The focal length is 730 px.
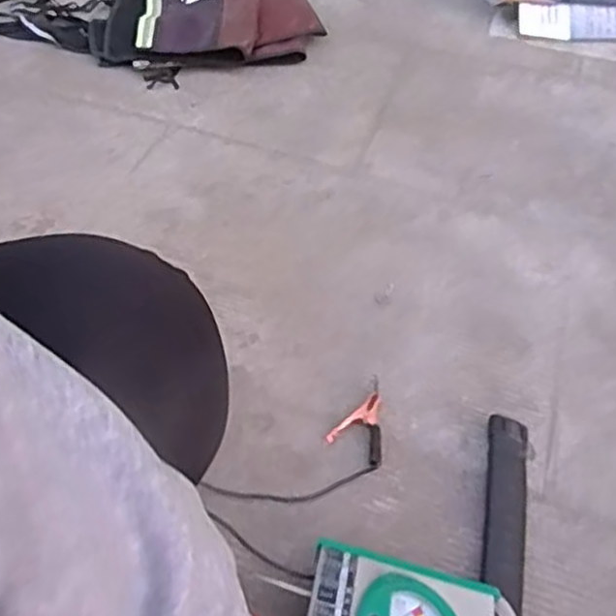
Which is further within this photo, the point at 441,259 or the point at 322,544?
the point at 441,259

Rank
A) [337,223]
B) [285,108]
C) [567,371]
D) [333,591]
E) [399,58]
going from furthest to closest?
[399,58], [285,108], [337,223], [567,371], [333,591]

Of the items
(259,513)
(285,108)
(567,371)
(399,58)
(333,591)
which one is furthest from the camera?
(399,58)

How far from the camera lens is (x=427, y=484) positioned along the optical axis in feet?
2.474

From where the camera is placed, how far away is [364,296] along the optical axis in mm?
894

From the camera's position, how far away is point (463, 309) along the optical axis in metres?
0.894

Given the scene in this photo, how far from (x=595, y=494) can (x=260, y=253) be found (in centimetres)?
43.9

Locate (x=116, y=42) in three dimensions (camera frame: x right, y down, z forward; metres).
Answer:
(-0.317, -0.440, 1.138)

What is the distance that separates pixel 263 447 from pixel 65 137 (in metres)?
0.549

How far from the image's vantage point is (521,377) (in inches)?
33.21

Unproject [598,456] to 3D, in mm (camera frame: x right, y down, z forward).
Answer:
(284, 140, 798)

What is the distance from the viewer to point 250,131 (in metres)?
1.074

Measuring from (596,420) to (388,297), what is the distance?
246 mm

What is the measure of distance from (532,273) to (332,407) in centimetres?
32.2

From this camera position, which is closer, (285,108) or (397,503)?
(397,503)

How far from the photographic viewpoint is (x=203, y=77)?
1139 mm

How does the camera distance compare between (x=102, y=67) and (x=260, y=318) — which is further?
(x=102, y=67)

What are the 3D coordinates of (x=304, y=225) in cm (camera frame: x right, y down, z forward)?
(-0.5, -11.1, 96.6)

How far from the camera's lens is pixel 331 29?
127.6 centimetres

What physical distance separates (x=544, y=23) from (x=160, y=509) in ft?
4.209

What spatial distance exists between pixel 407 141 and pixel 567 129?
25.4 cm

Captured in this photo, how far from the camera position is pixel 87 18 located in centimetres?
121.4

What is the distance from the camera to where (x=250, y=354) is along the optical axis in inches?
32.74
